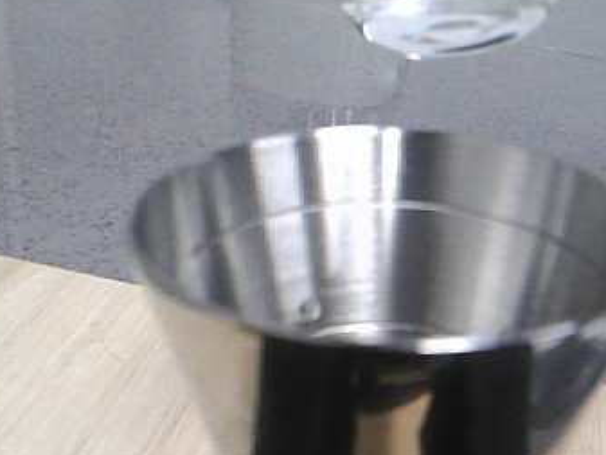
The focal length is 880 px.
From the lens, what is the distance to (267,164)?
95 millimetres

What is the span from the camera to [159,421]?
0.854 ft

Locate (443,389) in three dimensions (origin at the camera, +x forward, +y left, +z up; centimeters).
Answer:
(6.0, -1.0, -1.1)

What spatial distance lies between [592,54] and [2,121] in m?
0.458

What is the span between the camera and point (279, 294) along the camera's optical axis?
9.8 centimetres

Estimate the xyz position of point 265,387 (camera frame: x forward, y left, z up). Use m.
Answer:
(0.063, 0.003, -0.011)

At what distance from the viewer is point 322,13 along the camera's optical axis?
0.728 m

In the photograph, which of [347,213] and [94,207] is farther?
[94,207]

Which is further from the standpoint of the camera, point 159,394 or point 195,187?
point 159,394

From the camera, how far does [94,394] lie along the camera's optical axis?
26.8 centimetres

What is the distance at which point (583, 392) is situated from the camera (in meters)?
0.069

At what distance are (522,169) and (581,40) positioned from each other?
701 millimetres

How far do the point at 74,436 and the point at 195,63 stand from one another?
14.73 inches

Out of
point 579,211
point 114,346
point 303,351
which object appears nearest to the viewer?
point 303,351

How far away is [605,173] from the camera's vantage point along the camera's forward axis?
0.498 meters

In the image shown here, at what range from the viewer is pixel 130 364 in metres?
0.282

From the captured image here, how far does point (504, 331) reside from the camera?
94mm

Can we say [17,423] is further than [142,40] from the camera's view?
No

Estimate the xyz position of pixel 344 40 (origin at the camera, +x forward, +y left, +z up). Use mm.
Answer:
(671, -31, 140)

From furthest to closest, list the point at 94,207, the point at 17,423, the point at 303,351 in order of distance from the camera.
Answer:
1. the point at 94,207
2. the point at 17,423
3. the point at 303,351

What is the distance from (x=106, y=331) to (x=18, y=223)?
0.373 ft

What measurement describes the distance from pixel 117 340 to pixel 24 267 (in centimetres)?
5.5

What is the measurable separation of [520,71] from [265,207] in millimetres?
589
